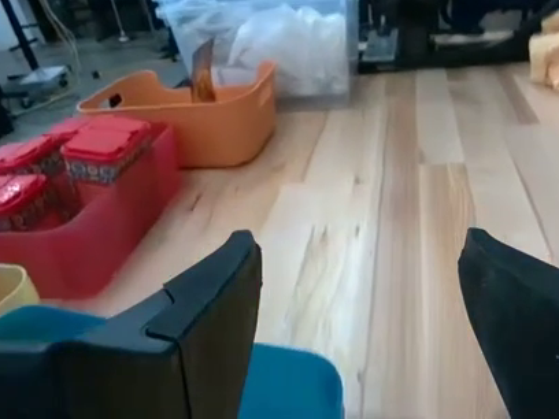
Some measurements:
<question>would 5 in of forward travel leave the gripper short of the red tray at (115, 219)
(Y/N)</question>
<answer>Y</answer>
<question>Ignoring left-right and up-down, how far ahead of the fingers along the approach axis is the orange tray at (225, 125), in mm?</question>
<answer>344 mm</answer>
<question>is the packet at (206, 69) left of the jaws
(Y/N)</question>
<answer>Y</answer>
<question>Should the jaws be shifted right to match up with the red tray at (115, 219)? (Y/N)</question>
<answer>N</answer>
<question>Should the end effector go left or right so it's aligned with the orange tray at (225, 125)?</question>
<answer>left</answer>
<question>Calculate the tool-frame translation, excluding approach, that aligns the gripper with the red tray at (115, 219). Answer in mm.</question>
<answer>left 170 mm / down 95 mm</answer>
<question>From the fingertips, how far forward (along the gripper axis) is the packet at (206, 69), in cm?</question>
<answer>41.7 cm</answer>
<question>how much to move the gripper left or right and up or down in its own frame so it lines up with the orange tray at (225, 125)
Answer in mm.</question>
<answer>left 105 mm / down 49 mm</answer>
